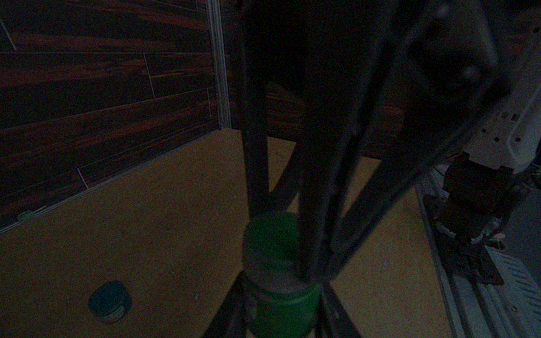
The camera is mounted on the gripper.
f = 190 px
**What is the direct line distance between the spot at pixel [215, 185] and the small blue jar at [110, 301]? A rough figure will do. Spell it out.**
twenty-seven centimetres

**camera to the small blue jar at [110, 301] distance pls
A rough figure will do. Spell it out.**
twenty-two centimetres

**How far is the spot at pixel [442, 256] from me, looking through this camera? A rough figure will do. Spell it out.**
thirty-two centimetres

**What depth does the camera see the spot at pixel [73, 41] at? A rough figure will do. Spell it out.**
thirty-seven centimetres

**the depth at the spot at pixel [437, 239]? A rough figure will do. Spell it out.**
thirty-five centimetres

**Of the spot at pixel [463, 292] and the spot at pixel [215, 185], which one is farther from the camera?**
the spot at pixel [215, 185]

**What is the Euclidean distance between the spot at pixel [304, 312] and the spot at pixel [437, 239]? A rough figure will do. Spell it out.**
forty centimetres

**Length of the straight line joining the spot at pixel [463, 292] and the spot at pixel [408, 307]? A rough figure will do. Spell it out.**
ten centimetres

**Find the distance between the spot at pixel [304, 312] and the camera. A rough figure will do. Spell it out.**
seven centimetres

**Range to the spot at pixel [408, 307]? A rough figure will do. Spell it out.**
twenty-six centimetres

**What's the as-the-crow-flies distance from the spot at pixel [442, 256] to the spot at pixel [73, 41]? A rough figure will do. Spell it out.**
seventy-eight centimetres

